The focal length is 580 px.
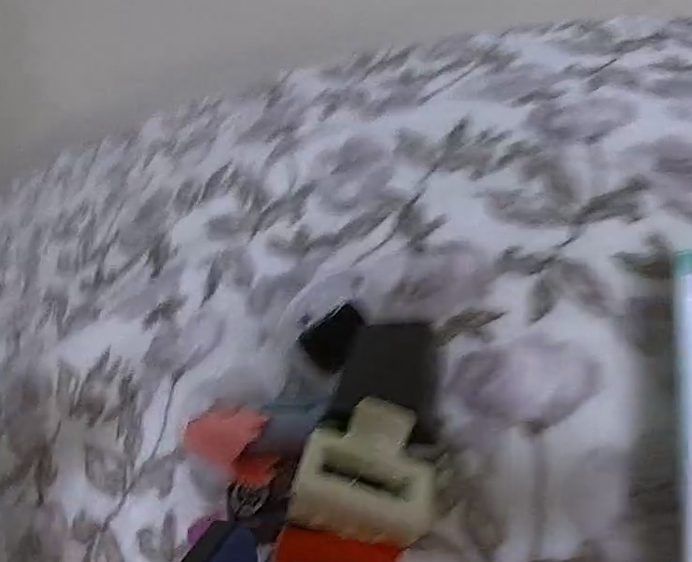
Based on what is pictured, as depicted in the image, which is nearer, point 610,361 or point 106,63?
point 610,361

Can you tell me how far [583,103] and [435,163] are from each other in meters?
0.11

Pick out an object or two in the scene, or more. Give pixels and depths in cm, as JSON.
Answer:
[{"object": "black block", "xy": [390, 368], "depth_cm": 24.1}, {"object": "red-orange tube", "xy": [340, 557], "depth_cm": 19.9}, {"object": "cream plastic clip", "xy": [362, 479], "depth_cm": 21.7}]

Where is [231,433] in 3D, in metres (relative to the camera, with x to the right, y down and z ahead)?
(-0.049, 0.060, 0.227)

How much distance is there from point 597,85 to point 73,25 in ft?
2.04

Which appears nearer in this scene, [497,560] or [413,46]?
[497,560]

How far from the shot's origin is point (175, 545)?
26.0cm

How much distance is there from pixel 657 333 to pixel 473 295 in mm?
93

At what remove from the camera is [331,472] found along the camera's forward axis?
0.21 meters

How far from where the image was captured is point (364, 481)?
217 millimetres

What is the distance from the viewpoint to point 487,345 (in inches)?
10.19

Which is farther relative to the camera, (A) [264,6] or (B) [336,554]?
(A) [264,6]

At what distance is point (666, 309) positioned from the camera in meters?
0.23

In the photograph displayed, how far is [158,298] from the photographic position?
392mm

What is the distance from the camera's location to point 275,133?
1.582 ft

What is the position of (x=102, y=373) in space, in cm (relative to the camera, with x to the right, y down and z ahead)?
(-17.3, 5.8, 37.2)

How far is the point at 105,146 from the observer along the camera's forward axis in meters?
0.67

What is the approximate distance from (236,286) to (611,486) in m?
0.25
